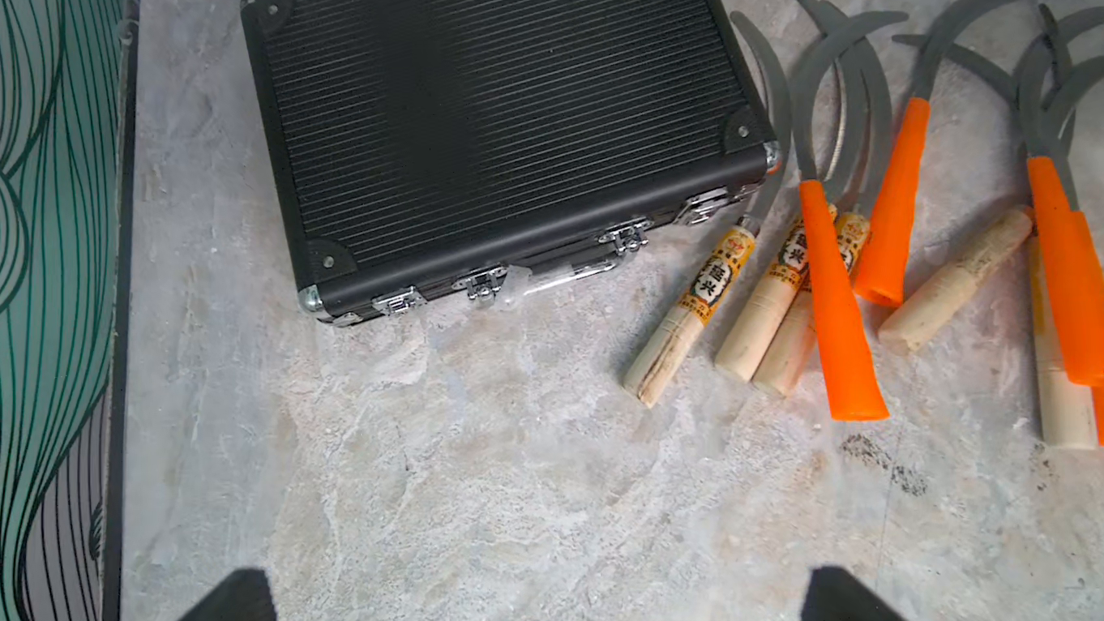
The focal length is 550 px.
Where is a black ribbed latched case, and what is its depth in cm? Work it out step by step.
Position in the image: (509, 100)
Edge pixels: (272, 163), (733, 39)
Apparent span = sqrt((733 - 272)**2 + (163 - 39)**2) = 477 px
True span ~ 29.1 cm
Depth = focal length * true span / apparent span = 550 * 29.1 / 477 = 33.6 cm
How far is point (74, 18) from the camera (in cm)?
41.3
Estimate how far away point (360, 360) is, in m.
0.363
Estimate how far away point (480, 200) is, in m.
0.321
